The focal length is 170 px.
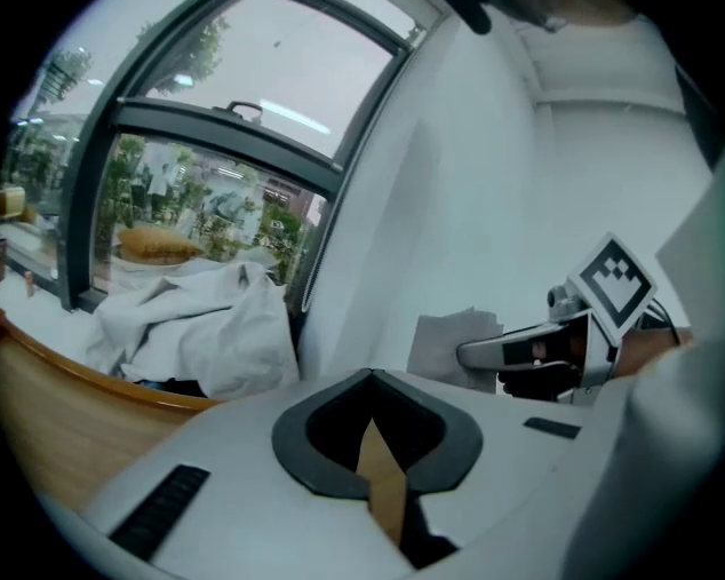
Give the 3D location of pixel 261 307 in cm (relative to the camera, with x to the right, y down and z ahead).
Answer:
(-19.9, 3.4, 31.3)

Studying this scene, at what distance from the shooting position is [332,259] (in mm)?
466

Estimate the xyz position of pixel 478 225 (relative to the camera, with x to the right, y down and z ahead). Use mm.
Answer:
(219, -121, 278)

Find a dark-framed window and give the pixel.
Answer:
(169,203)

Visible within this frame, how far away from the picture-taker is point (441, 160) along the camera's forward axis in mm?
338

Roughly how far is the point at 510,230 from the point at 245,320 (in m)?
0.51

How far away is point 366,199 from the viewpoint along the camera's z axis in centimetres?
38.4

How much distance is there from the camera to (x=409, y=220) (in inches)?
13.78

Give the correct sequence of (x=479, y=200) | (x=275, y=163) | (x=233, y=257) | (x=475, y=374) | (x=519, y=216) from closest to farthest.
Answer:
(x=475, y=374) → (x=519, y=216) → (x=479, y=200) → (x=275, y=163) → (x=233, y=257)

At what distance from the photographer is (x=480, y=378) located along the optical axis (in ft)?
0.50

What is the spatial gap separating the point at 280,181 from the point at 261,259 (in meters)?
0.27

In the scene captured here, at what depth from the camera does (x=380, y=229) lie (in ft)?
1.06

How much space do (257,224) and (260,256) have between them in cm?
10.9

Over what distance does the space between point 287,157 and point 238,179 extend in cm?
17.2

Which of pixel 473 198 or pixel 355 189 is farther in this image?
pixel 355 189

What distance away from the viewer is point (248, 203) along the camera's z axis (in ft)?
1.50

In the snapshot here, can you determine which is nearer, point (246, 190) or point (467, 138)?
point (467, 138)

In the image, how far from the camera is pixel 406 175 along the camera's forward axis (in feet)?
1.03
